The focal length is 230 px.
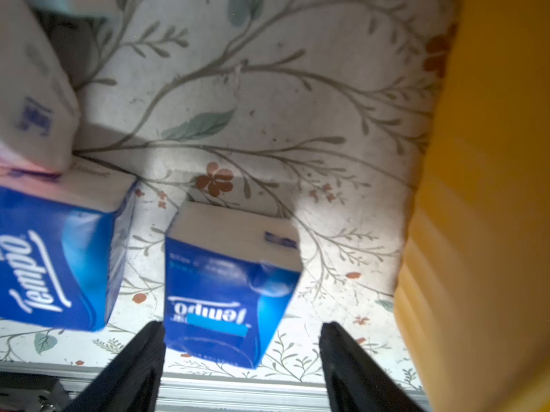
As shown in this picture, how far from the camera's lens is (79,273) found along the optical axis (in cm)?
7.9

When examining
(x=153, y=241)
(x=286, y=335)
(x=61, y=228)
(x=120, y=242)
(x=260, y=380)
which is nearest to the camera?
(x=61, y=228)

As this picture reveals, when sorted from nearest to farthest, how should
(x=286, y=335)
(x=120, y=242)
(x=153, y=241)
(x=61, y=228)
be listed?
(x=61, y=228) < (x=120, y=242) < (x=153, y=241) < (x=286, y=335)

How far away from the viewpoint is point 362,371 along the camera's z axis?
0.07 m

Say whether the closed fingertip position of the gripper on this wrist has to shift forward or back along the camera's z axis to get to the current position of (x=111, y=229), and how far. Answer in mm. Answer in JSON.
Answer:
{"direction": "back", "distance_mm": 21}

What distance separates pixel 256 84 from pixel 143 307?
0.475 feet

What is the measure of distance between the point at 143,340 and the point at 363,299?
0.13 meters

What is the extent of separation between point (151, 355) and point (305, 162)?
3.58 inches

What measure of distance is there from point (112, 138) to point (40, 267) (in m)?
0.05

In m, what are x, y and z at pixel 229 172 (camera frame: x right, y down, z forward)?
(-0.020, -0.014, 0.100)

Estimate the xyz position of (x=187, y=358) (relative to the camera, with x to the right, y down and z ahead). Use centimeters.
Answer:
(-7.1, 11.3, 17.9)

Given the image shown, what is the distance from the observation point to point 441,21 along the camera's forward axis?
0.08 m

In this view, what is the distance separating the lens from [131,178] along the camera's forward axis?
0.284 ft

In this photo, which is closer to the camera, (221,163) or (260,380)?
(221,163)

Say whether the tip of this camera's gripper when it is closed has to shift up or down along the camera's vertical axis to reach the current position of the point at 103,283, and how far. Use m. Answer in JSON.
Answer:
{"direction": "up", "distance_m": 0.020}

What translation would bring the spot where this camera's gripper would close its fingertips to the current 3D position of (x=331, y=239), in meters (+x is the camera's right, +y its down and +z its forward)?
(0.041, -0.033, 0.031)

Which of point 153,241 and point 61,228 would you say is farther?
point 153,241

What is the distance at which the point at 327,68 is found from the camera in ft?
0.27

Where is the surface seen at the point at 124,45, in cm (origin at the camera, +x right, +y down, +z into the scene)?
(-5.0, -5.0, 7.0)

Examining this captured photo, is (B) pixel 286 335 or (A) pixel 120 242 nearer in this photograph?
(A) pixel 120 242

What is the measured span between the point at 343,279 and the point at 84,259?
0.428 feet

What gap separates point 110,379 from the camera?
0.06 metres

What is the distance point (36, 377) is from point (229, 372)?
168 mm

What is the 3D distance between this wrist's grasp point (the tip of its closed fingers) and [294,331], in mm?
85

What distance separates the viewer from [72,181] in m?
0.07

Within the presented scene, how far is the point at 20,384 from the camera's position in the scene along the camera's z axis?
0.564 ft

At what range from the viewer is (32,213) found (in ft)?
0.21
